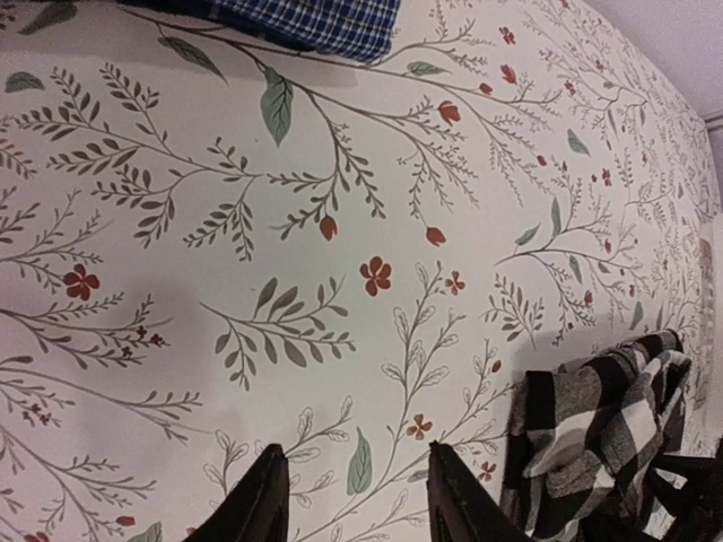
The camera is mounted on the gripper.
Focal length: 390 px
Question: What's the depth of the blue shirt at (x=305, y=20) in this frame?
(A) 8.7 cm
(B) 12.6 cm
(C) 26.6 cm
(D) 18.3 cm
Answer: B

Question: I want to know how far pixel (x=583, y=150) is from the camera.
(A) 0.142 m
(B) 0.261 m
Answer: B

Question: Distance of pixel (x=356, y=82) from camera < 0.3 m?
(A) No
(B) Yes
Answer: B

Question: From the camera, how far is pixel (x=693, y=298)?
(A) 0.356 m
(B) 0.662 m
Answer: A

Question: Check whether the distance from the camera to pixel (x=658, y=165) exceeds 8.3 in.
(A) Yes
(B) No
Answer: A

